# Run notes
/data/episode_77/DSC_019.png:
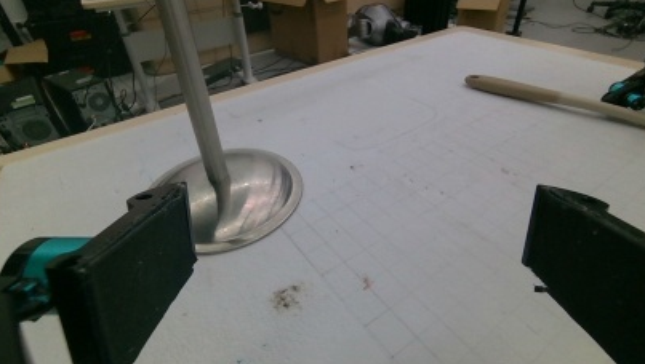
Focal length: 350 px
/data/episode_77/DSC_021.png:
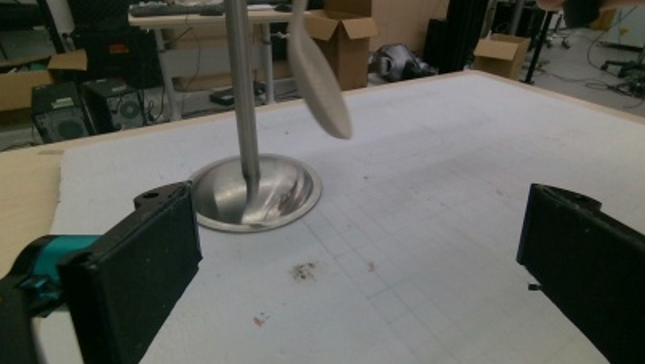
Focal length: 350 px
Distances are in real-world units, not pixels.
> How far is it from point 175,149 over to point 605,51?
5027 mm
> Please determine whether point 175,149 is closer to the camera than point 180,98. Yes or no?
yes
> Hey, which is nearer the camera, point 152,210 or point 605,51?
point 152,210
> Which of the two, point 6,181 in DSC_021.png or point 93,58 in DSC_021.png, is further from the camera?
point 93,58 in DSC_021.png
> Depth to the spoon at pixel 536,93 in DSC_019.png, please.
435 mm
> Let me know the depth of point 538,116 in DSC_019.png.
413 mm
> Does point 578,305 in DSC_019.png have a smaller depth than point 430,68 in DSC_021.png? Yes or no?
yes
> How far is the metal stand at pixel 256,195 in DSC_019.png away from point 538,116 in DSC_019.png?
345 mm
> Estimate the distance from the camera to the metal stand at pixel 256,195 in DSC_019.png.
318 mm
